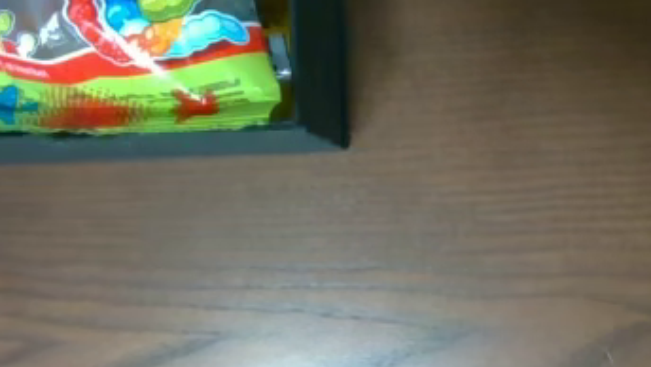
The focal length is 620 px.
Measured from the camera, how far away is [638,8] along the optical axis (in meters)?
0.254

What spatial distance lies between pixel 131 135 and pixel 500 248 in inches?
6.01

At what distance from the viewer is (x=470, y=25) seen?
268 mm

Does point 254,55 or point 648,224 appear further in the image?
point 648,224

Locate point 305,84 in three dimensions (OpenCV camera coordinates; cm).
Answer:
(-0.5, -3.2, 20.8)

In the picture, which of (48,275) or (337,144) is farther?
(48,275)

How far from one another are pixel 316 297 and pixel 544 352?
10.4 centimetres

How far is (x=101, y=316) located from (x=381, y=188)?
5.60 inches

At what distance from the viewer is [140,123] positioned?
8.19 inches

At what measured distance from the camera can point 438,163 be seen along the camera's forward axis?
26.9 centimetres

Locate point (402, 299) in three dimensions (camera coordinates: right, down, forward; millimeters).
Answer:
(34, 52, 269)

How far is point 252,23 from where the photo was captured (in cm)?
19.5

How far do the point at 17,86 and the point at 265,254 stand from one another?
0.115 metres

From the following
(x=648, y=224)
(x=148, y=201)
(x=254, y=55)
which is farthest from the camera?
(x=148, y=201)

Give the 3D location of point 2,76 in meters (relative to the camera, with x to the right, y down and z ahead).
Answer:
(-0.102, -0.033, 0.220)

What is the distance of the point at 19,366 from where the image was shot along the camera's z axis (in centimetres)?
30.4

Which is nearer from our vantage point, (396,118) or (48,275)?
(396,118)

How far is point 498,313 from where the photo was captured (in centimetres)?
26.0

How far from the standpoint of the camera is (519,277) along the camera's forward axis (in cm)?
25.9

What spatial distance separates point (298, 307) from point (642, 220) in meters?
0.157

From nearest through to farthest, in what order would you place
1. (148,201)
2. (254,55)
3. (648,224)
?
(254,55)
(648,224)
(148,201)

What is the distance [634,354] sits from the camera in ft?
0.809

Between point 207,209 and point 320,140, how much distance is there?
0.258 ft
